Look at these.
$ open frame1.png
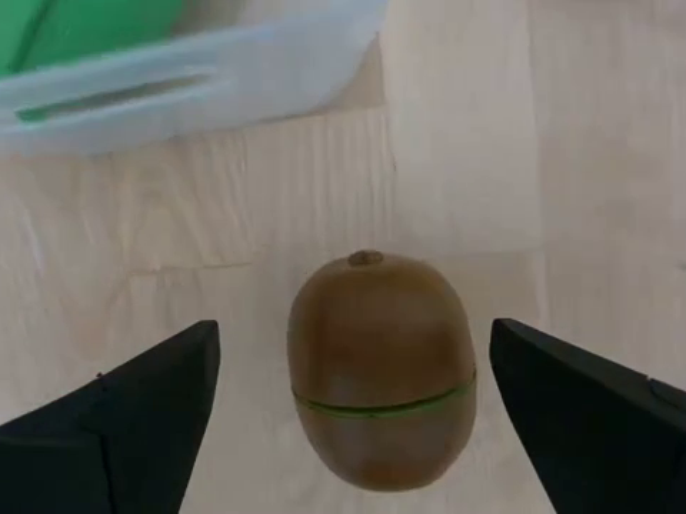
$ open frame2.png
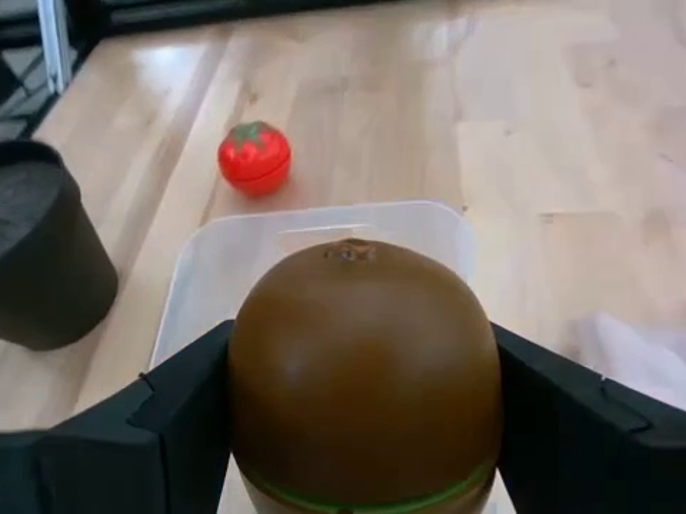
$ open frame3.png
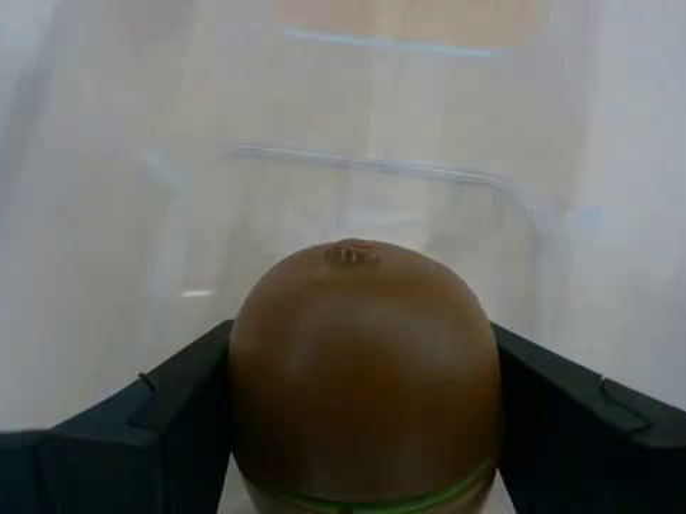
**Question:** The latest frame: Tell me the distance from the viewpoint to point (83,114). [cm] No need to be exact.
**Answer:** 16

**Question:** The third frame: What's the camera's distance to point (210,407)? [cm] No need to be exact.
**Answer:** 7

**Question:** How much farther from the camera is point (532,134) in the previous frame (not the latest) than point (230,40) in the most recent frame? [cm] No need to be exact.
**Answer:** 19

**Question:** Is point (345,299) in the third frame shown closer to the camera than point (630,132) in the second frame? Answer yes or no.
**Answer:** Yes

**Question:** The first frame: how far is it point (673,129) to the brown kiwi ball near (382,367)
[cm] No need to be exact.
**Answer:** 12

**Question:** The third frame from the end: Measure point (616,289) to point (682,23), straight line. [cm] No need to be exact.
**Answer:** 8

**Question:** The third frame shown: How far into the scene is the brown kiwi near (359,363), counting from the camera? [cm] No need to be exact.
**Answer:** 7

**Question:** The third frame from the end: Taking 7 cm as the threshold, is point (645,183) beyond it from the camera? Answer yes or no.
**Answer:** Yes

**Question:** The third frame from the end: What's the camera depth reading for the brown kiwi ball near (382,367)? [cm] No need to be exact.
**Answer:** 11

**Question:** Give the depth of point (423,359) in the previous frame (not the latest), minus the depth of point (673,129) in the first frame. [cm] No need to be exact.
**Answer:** -8

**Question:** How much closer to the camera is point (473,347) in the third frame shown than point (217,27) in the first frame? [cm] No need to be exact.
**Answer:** 7

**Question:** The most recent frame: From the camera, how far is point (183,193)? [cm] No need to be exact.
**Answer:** 15

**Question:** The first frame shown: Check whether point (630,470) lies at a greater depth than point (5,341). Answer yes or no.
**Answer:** No

